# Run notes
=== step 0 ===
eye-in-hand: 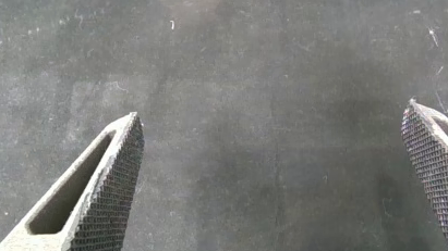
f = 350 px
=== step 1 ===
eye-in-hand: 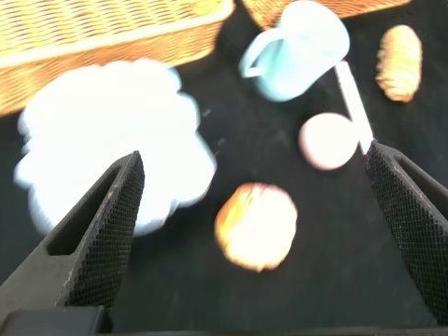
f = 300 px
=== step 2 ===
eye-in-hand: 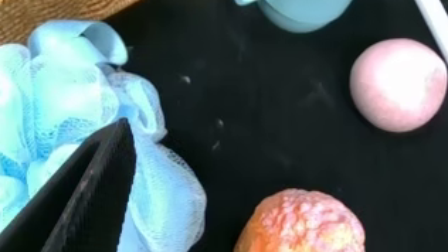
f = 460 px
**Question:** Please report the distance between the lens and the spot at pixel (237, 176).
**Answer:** About 11.5 inches from the camera.

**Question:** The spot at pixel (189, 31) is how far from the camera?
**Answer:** Looks like 12.8 inches.

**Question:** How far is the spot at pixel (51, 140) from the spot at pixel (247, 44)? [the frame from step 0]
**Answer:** roughly 5.5 inches

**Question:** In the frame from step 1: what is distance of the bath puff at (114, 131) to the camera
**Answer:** Looks like 7.7 inches.

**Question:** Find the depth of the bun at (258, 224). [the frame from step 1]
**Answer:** Looks like 10.3 inches.

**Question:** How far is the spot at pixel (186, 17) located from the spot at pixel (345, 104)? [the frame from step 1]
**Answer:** ~9.5 inches

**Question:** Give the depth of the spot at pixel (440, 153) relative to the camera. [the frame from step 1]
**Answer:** Maybe 18.3 inches.

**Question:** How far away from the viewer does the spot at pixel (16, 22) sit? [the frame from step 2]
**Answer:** About 10.2 inches.

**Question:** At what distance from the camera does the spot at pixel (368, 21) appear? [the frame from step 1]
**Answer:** I'd say 20.6 inches.

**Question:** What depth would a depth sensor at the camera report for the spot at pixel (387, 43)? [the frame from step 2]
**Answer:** The camera is 12.3 inches from the spot at pixel (387, 43).

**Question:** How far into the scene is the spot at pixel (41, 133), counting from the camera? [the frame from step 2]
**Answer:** Roughly 7.3 inches from the viewpoint.

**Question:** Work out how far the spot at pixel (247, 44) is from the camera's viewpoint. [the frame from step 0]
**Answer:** Estimated at 9.3 inches.

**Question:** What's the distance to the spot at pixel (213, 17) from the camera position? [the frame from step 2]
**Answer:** Approximately 13.1 inches.

